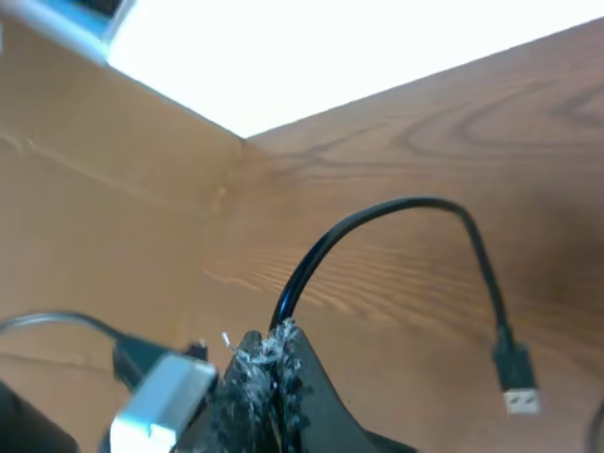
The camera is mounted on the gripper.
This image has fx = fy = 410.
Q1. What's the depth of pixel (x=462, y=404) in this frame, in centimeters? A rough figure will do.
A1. approx. 40 cm

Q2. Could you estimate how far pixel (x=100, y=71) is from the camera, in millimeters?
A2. approx. 805 mm

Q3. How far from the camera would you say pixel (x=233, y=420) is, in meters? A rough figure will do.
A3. approx. 0.06 m

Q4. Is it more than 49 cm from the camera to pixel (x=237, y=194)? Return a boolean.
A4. true

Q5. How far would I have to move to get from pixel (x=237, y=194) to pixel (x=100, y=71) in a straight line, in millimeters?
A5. approx. 384 mm

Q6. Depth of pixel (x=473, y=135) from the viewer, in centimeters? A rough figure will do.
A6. approx. 50 cm

